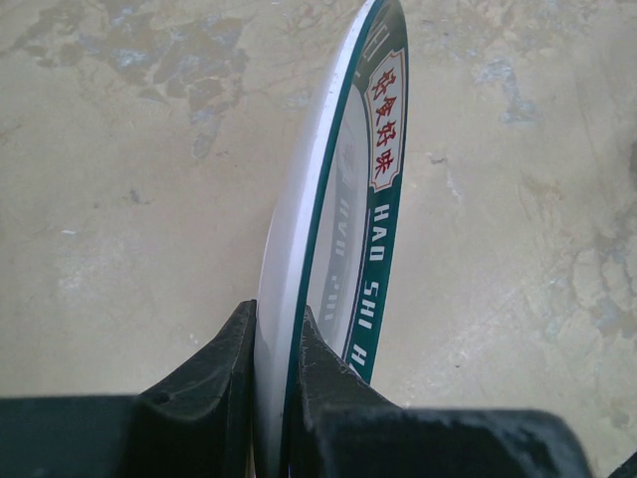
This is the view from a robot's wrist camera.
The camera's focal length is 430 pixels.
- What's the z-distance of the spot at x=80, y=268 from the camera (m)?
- Maybe 0.299 m.
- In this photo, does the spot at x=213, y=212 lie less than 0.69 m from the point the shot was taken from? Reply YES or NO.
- YES
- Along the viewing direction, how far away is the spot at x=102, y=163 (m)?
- The camera is 0.309 m from the spot at x=102, y=163.
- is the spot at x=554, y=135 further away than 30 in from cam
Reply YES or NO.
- NO
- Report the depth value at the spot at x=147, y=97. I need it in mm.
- 318 mm.
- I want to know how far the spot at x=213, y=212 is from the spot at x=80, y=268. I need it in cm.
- Close to 10.3 cm.
